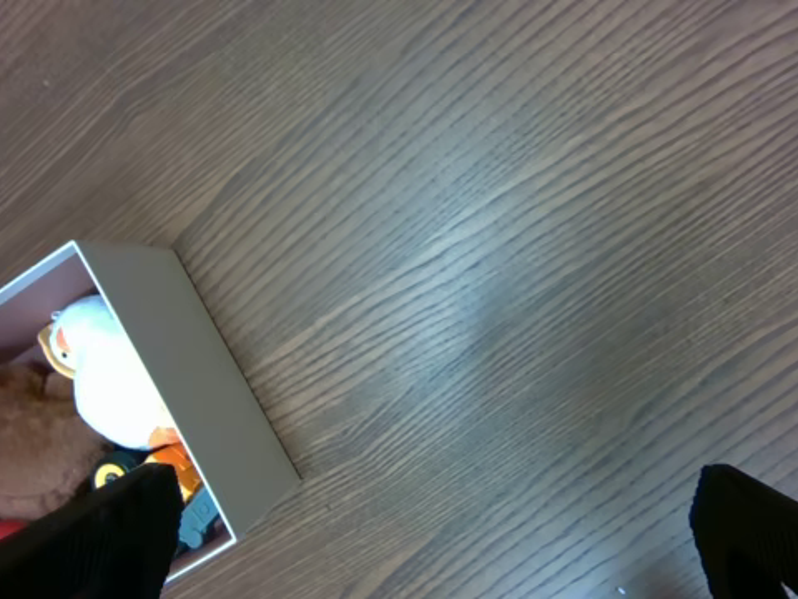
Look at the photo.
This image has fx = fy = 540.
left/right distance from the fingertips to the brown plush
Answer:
25.6 centimetres left
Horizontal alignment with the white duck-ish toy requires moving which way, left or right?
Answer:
left
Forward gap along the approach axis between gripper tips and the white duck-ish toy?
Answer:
20.8 centimetres
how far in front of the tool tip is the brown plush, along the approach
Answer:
18.5 centimetres
